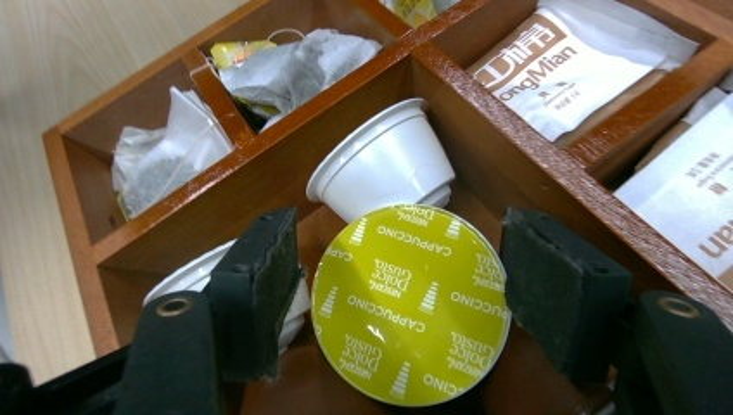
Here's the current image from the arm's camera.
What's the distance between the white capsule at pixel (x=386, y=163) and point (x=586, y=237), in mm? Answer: It's about 58 millimetres.
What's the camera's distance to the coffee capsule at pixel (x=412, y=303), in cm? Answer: Approximately 10.0 centimetres.
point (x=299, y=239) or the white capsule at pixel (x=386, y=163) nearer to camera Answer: The white capsule at pixel (x=386, y=163) is closest.
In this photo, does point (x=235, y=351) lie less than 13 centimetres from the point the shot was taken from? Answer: yes
